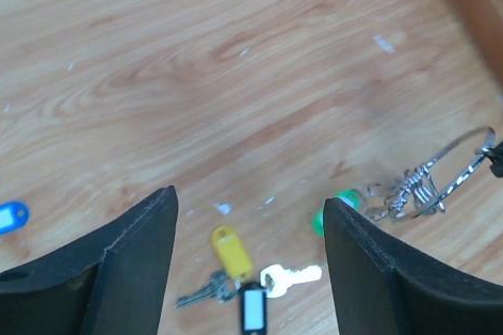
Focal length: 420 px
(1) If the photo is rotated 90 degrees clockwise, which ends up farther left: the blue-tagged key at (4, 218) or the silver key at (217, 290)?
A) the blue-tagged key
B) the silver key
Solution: B) the silver key
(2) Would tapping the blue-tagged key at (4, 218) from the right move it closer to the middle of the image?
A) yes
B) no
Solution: B) no
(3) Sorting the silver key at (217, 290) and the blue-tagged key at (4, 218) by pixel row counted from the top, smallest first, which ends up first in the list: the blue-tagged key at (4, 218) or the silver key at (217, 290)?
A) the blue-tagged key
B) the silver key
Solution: A) the blue-tagged key
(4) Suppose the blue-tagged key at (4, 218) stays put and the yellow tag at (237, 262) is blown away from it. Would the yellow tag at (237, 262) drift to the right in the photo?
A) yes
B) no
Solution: A) yes
